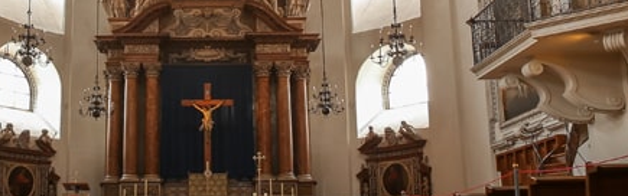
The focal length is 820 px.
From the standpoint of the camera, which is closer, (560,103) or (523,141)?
(560,103)

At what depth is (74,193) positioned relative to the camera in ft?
52.2

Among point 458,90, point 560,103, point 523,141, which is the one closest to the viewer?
point 560,103

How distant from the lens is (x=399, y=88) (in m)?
19.4

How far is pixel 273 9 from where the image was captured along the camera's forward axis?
18125 mm

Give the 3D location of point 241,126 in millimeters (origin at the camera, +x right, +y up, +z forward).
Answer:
(-1619, -626, 18174)

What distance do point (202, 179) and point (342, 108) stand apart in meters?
3.77

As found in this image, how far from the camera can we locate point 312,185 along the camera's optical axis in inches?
684

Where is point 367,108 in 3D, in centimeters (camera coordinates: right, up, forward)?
(120, -25, 1932)

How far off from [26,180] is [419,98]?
8.83 metres

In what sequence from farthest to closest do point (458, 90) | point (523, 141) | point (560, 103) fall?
point (458, 90) → point (523, 141) → point (560, 103)

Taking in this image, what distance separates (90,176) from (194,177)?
2.89m

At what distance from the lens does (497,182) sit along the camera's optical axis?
15281 mm

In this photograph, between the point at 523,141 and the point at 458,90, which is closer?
the point at 523,141

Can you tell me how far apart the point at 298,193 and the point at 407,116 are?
3378mm

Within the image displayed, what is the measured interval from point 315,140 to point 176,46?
3850 millimetres

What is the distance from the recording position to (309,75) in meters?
18.7

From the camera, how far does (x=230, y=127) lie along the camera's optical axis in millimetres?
18112

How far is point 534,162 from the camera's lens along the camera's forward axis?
1346cm

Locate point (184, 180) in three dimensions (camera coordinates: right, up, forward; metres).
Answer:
(-2.80, -1.79, 17.47)

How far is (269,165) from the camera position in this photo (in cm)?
1737

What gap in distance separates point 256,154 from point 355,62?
3.61 metres
